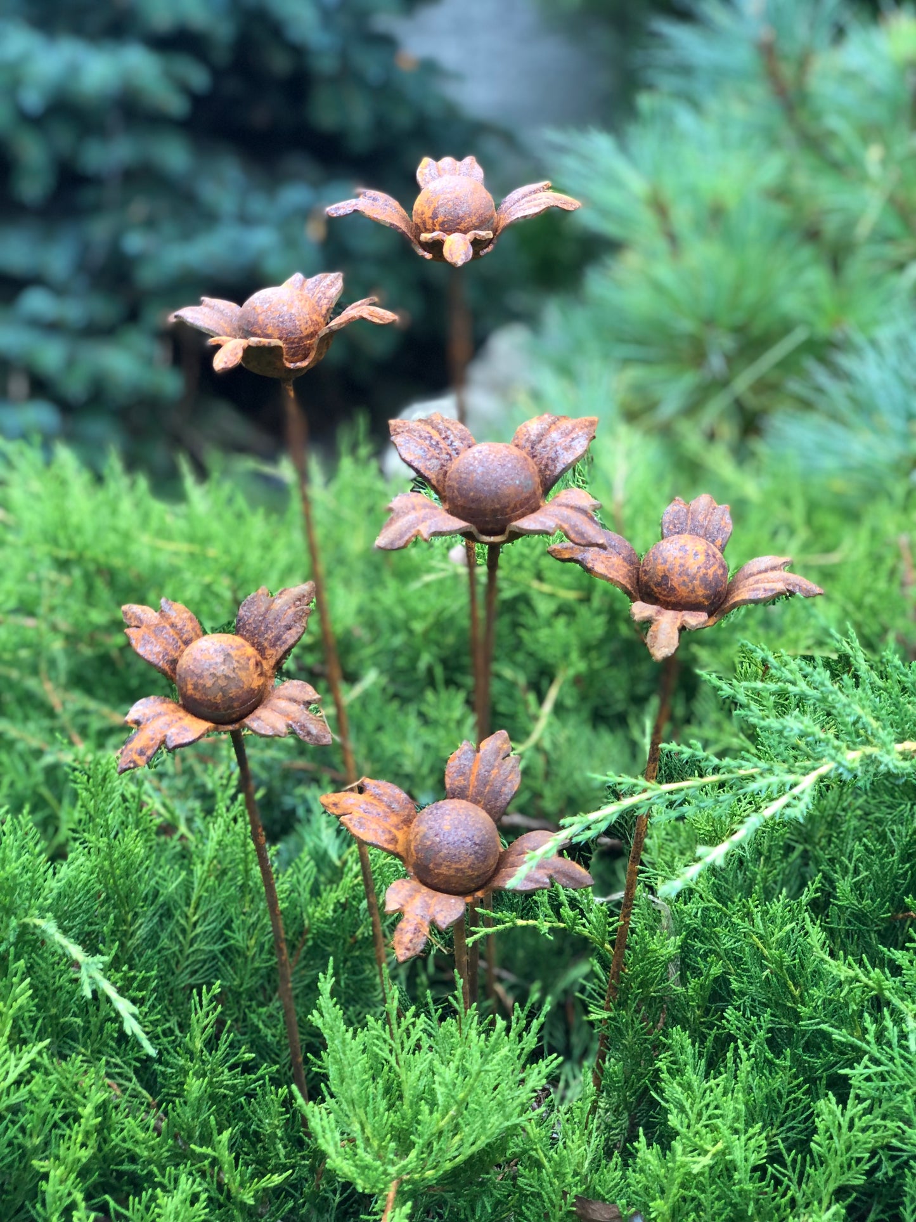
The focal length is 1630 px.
<question>Which is at a greater distance from the camera, the rusty metal stake near 328,640 or the metal flower petal near 764,585?</question>
<answer>rusty metal stake</answer>
<question>How long do you think the flower bud shaped head near 454,210 is? [centimeters] Leave out the unit.</question>
<answer>9.2</answer>
<question>Please estimate the real-world length of the metal flower petal near 764,585, taking its longest visible dimension. [centimeters] Leave out the unit.</question>
<answer>3.6</answer>
